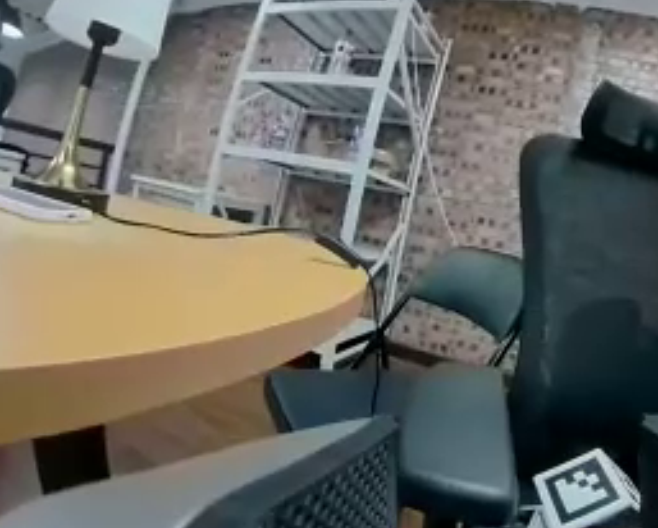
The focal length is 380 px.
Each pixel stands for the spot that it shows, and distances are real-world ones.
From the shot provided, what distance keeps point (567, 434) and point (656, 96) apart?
202.4 cm

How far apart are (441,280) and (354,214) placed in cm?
85.3

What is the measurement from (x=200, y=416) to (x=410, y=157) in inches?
66.35

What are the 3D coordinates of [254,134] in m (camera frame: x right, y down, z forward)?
(-0.578, -0.924, 2.955)

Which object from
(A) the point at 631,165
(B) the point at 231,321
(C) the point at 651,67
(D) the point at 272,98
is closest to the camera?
(B) the point at 231,321

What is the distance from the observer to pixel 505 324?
0.716 meters

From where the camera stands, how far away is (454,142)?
2100mm

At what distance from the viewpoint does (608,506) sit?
0.684ft

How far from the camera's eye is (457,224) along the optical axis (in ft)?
6.867

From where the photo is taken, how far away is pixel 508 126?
75.68 inches

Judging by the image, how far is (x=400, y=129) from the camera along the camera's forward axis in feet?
7.493

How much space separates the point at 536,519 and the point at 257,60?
11.045 feet

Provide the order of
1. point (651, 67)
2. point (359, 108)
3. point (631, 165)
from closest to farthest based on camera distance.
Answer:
point (631, 165), point (651, 67), point (359, 108)

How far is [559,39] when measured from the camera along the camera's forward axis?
68.51 inches

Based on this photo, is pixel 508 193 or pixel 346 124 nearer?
pixel 508 193

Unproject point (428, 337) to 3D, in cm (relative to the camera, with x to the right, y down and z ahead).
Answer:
(54.8, 42.8, 219.5)

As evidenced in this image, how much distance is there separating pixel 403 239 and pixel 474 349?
0.759 meters

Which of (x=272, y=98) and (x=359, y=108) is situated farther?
(x=272, y=98)

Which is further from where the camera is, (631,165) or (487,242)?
(487,242)

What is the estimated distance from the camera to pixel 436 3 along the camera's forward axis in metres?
2.177

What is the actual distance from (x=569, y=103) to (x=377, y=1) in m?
1.170

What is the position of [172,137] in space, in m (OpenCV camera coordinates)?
(-1.414, -1.055, 3.545)

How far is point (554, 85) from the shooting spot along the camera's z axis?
5.797ft
